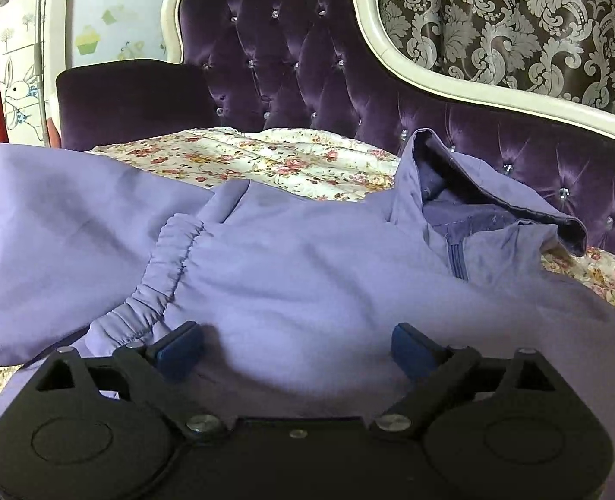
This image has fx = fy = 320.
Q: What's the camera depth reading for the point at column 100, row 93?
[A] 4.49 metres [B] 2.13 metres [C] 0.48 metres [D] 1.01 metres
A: C
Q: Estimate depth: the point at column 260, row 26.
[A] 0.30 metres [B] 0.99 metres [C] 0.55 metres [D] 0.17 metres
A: C
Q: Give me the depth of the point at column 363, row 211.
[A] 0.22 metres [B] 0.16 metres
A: A
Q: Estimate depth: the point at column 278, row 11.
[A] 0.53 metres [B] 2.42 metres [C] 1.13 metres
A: A
